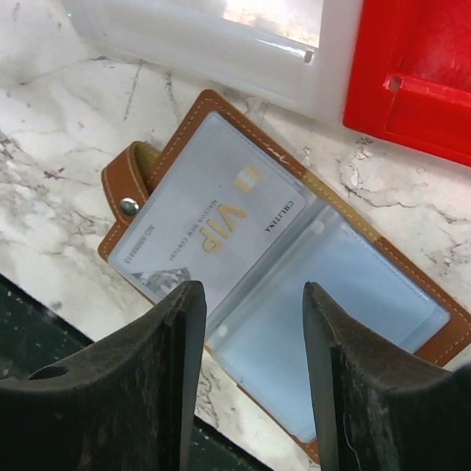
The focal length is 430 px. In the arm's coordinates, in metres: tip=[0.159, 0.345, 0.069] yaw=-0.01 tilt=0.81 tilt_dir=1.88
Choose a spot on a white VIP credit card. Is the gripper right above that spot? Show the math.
White VIP credit card: pixel (220, 210)
Spot straight below the gripper: (288, 268)
Error right in the picture ≈ -0.029 m
Error up in the picture ≈ 0.026 m
Picture right, in the arm's axes = (cos(yaw), sin(yaw)) = (cos(-0.01), sin(-0.01)) = (1.000, -0.010)
Picture up, in the arm's axes = (-sin(yaw), cos(yaw)) = (0.010, 1.000)
Move = error right · picture right + error up · picture up = -0.029 · (1.000, -0.010) + 0.026 · (0.010, 1.000) = (-0.029, 0.026) m
Target = tip + move = (0.159, 0.345) + (-0.029, 0.026) = (0.130, 0.371) m
Length of the move = √((-0.029)² + 0.026²) = 0.039 m
Lined up (within 0.02 m)? 0.039 ≥ 0.02, so no
